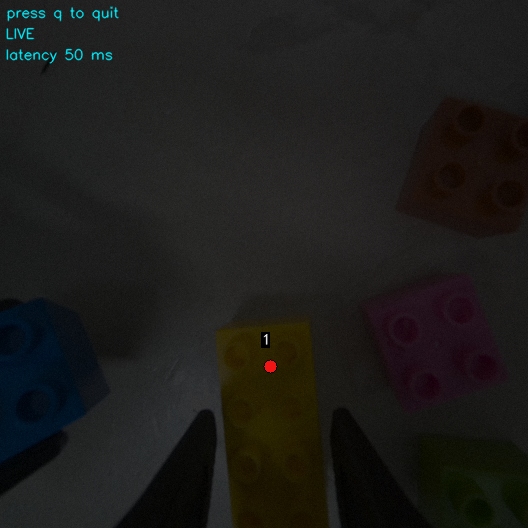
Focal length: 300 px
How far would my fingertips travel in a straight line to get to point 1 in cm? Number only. 2.0
